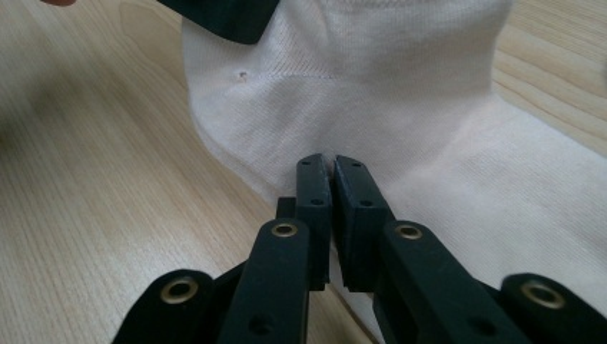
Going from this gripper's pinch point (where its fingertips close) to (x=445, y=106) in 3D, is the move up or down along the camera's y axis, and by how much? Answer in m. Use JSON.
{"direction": "up", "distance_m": 0.029}

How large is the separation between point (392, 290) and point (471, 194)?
0.164 feet

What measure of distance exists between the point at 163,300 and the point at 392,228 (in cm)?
4.8

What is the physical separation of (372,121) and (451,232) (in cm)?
4.2

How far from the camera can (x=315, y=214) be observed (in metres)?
0.073

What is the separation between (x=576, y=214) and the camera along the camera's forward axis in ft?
0.296

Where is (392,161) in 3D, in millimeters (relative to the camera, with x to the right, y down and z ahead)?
(30, -3, 104)

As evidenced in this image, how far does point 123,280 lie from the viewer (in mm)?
106

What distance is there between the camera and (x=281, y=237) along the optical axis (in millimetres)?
66

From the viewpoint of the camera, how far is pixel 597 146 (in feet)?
0.377

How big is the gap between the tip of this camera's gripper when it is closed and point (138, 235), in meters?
0.071

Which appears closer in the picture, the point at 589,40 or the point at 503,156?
the point at 503,156

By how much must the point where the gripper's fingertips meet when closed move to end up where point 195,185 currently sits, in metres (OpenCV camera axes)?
(-0.051, -0.001, 0.010)

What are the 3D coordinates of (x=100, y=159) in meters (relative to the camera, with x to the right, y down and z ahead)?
(-0.087, -0.005, 0.133)

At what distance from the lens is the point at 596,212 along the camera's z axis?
0.321 ft

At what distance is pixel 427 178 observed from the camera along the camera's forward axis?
0.102 m

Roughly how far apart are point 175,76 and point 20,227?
0.294 feet

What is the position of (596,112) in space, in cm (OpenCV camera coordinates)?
(11.6, -2.3, 12.2)

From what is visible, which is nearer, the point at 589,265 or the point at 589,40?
the point at 589,265

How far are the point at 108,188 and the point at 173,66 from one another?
70 mm

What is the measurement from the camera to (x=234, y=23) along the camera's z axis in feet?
0.248

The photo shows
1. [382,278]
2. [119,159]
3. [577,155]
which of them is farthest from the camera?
[119,159]

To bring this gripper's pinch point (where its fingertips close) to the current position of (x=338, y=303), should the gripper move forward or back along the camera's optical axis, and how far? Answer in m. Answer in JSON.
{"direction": "back", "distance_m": 0.019}

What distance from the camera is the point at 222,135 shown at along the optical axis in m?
0.102

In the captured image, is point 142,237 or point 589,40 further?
point 589,40

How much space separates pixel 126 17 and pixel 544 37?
8.81 inches

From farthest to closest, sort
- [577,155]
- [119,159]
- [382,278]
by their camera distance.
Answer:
[119,159]
[577,155]
[382,278]
